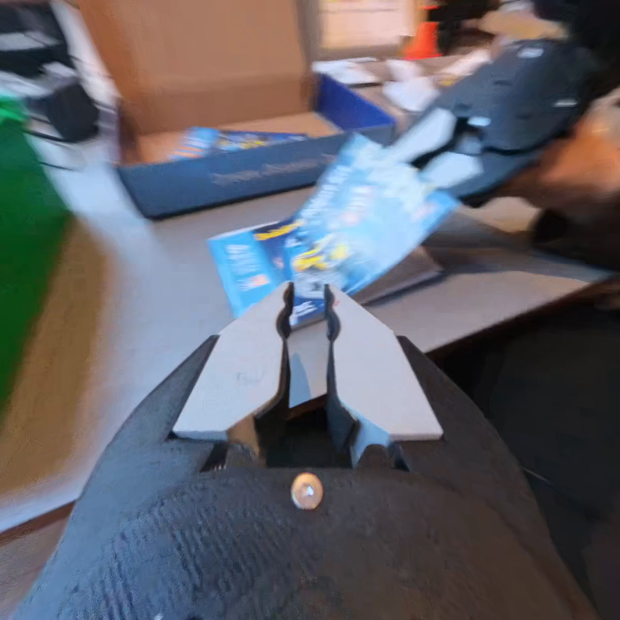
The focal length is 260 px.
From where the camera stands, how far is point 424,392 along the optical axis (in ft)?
0.24

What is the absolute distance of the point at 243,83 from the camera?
0.41 metres

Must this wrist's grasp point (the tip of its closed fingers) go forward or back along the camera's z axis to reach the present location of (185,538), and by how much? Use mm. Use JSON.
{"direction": "back", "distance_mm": 108}

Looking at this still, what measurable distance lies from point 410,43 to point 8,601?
4.814 feet

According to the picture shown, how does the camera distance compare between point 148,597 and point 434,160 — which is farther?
point 434,160

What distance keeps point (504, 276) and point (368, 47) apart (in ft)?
1.75

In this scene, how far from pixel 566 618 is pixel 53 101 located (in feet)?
1.94

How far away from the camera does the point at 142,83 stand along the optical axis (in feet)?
1.21

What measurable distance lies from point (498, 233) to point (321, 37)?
394 mm

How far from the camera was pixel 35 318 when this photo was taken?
21.0cm

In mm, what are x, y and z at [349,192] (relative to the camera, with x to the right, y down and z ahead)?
(32, -95, 210)

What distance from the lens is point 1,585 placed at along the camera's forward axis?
0.58m

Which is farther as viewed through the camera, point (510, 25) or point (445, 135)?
point (510, 25)

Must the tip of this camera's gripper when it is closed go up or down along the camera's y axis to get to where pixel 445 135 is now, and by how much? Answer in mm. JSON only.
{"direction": "up", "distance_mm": 117}

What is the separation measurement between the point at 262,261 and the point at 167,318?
9.7 cm

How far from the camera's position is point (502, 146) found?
173mm

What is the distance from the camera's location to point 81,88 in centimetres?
37.5

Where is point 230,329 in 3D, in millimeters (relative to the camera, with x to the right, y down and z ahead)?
(-30, 7, 97)

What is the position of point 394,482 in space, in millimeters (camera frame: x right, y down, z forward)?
(17, 34, 51)

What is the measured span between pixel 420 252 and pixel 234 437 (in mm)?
264

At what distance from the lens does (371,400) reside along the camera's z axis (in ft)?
0.24

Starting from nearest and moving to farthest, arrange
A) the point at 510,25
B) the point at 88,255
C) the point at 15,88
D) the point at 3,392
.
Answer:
the point at 3,392
the point at 88,255
the point at 15,88
the point at 510,25

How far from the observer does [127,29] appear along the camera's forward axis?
34.5 centimetres

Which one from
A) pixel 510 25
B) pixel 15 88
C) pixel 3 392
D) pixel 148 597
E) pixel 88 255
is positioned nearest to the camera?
pixel 148 597

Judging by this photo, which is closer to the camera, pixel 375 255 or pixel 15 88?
pixel 375 255

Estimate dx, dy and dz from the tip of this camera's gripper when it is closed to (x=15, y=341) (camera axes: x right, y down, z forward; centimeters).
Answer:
(-21.2, 3.8, 3.5)

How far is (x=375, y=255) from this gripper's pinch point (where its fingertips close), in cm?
6.3
